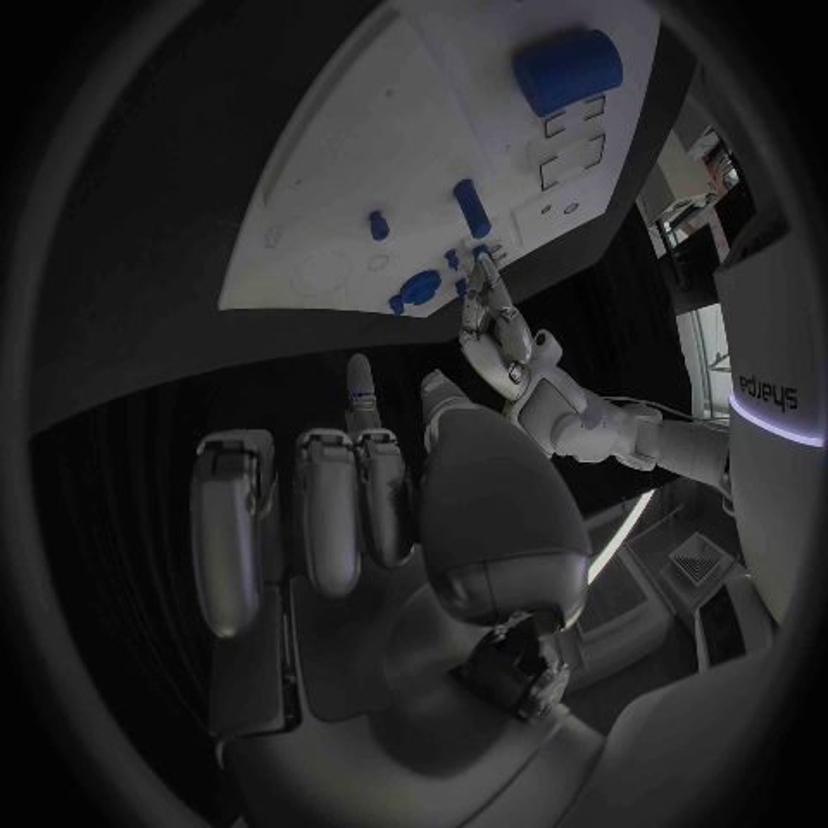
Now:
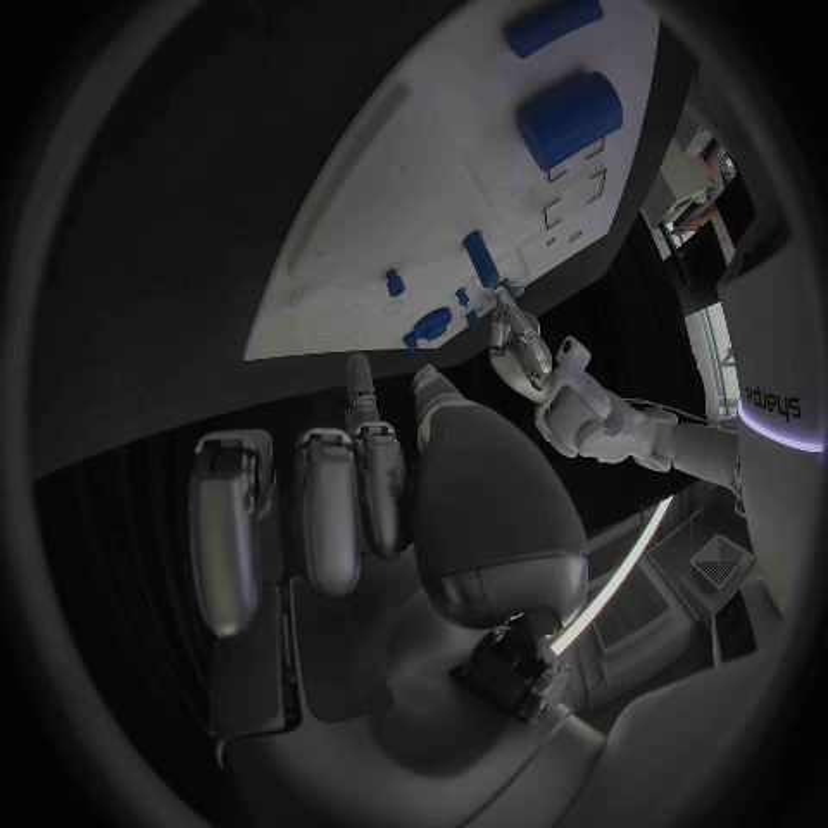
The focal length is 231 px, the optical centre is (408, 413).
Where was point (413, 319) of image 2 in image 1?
[399, 280]
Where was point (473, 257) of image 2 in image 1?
[465, 210]
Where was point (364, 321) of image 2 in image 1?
[347, 275]
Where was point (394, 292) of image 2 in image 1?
[377, 234]
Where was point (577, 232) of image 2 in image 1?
[573, 203]
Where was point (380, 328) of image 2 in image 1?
[364, 286]
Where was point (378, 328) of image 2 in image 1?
[362, 285]
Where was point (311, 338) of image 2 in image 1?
[290, 289]
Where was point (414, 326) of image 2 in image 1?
[401, 288]
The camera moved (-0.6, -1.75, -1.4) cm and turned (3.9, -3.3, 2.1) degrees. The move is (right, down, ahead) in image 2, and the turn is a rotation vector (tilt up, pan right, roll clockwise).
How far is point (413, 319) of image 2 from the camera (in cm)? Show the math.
In image 1: (399, 280)
Lens distortion: too large to triangulate
Depth ≈ 31.0 cm
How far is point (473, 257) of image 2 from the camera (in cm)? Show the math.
In image 1: (465, 210)
Lens distortion: too large to triangulate
Depth ≈ 16.5 cm
